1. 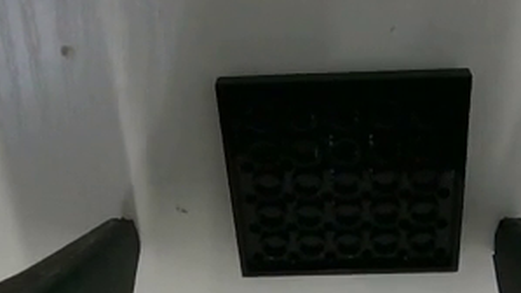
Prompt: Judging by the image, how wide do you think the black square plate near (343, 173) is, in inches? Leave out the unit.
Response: 1.9

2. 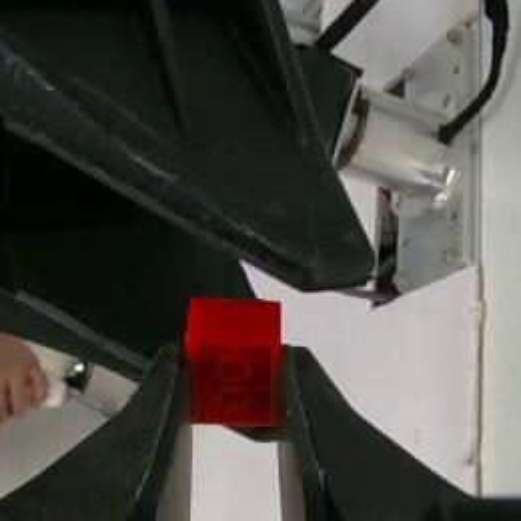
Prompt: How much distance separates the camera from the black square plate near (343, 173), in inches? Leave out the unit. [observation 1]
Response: 5.5

